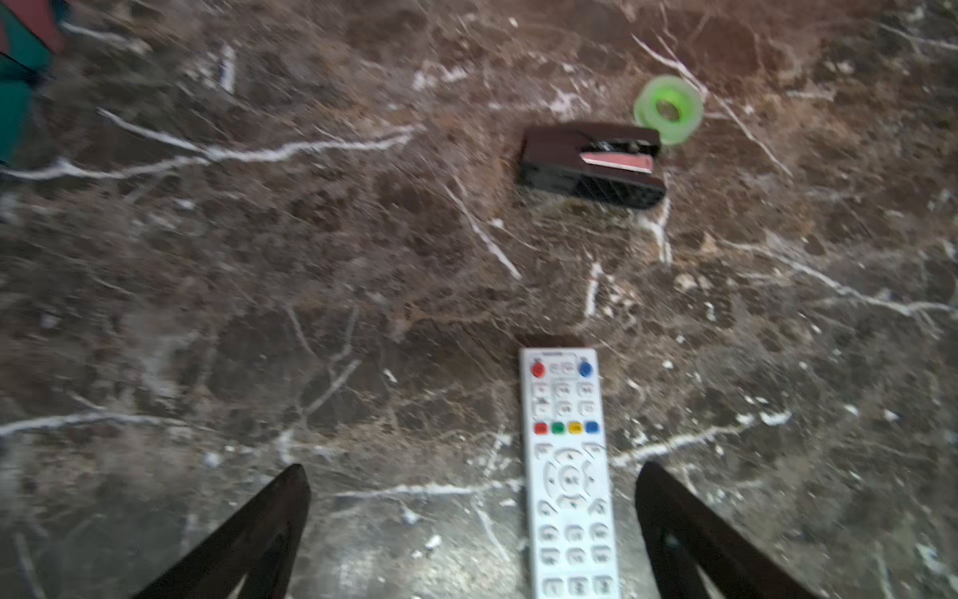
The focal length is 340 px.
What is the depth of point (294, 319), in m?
0.227
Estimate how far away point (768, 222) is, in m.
0.263
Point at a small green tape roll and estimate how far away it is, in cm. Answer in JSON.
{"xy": [670, 111], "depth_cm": 27.3}
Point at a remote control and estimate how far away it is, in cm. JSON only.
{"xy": [574, 568], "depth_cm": 19.1}
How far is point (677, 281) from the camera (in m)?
0.248
